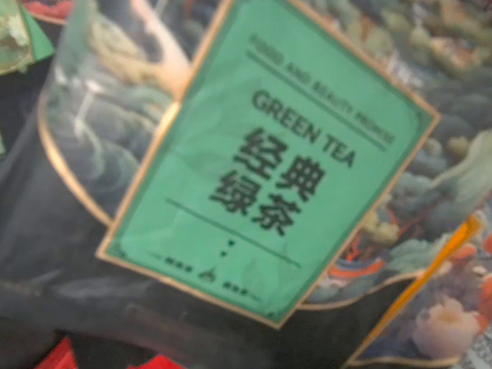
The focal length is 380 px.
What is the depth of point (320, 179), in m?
0.06
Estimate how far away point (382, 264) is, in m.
0.07
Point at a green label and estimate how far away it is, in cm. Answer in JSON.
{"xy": [295, 135], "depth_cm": 6.0}
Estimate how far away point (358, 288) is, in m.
0.07
